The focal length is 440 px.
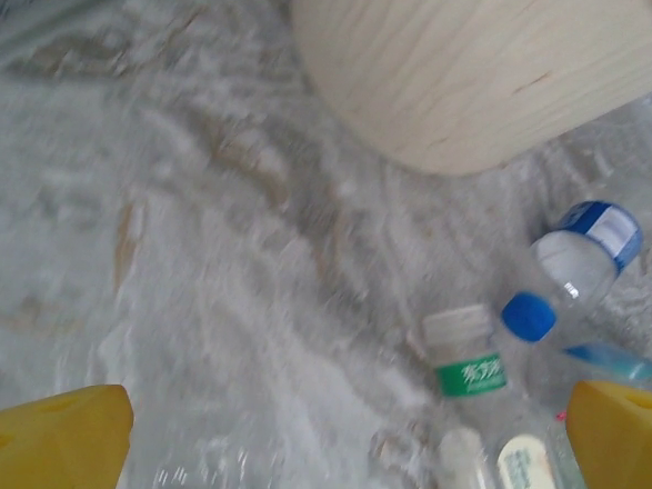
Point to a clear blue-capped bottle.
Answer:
[574,260]

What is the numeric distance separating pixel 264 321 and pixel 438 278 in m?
0.125

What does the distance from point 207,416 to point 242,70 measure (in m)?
0.214

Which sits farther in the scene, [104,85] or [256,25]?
[256,25]

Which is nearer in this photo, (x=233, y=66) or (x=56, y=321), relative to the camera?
(x=56, y=321)

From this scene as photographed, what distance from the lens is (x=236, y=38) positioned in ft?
0.963

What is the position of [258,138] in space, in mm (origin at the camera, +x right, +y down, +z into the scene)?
(-43, -68, 281)

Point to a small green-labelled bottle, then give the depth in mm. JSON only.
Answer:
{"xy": [469, 360], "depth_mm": 244}

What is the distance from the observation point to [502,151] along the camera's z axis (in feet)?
0.924

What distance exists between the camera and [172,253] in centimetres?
24.7

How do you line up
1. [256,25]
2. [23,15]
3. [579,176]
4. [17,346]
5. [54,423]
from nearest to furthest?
1. [54,423]
2. [17,346]
3. [23,15]
4. [256,25]
5. [579,176]

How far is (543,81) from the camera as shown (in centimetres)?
19.9

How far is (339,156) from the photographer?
298 millimetres

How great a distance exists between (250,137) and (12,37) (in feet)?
0.456

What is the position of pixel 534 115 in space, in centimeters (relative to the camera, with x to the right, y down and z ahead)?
(11.1, -6.9, 22.7)

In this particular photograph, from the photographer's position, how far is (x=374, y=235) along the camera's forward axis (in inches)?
11.54

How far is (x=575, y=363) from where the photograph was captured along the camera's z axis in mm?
295

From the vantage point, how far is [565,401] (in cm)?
31.3
